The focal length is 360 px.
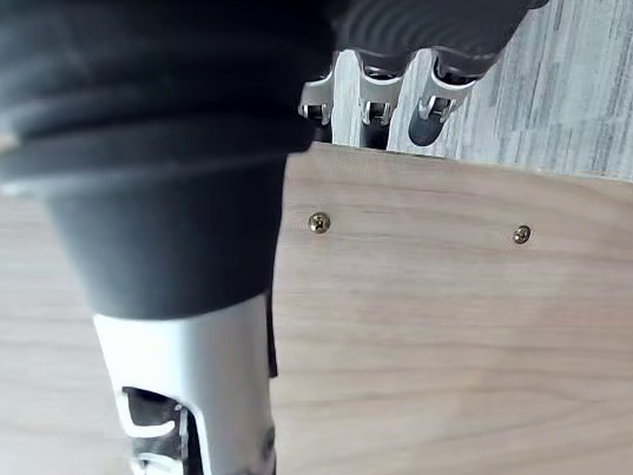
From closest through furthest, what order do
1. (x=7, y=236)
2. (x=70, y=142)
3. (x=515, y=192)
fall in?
(x=70, y=142)
(x=7, y=236)
(x=515, y=192)

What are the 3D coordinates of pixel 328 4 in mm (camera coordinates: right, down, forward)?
(2, -43, 67)

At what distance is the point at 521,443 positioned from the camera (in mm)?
228

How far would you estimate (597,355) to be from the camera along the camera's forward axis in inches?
8.85

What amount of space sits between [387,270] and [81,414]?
0.163 meters

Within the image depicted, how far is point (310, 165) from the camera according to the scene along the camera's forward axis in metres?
0.168

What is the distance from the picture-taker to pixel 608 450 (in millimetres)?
244

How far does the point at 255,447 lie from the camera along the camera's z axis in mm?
69

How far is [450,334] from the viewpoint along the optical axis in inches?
7.95

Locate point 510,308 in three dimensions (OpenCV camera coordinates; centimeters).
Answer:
(11.4, 4.2, 20.6)

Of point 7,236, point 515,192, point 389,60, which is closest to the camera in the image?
point 389,60

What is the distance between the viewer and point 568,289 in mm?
210

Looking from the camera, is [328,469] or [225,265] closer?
[225,265]

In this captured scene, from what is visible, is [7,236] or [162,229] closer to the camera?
[162,229]

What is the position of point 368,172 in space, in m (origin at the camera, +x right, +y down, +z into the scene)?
(0.025, -0.031, 0.173)

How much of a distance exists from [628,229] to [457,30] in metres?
0.207

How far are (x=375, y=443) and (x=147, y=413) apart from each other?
183mm

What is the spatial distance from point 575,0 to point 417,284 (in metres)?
0.987

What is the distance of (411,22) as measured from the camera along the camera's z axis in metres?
0.080

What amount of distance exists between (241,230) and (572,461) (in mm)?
306

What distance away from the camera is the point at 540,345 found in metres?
0.215

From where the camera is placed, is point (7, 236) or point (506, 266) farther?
point (506, 266)

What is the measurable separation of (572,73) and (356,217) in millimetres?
942
